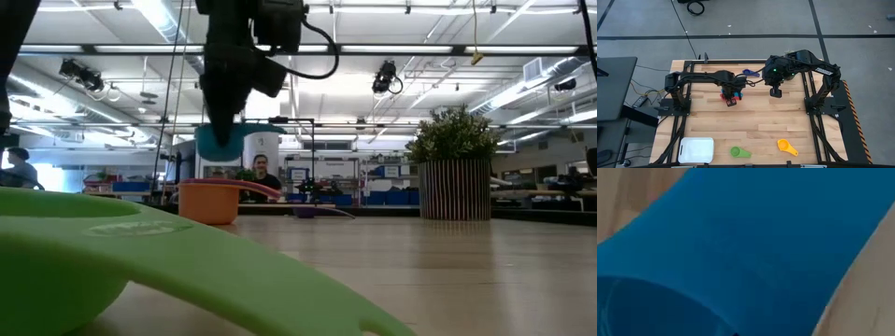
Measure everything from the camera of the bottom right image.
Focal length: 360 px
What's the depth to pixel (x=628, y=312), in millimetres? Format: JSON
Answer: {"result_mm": 126}
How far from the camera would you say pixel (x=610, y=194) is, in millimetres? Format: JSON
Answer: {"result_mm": 194}
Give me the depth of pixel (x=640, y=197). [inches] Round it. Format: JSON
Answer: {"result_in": 8}
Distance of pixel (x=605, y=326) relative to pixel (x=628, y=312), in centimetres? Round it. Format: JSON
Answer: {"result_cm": 1}
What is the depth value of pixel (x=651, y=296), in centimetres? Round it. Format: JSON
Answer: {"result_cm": 12}
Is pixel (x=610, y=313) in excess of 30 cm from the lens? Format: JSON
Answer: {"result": false}
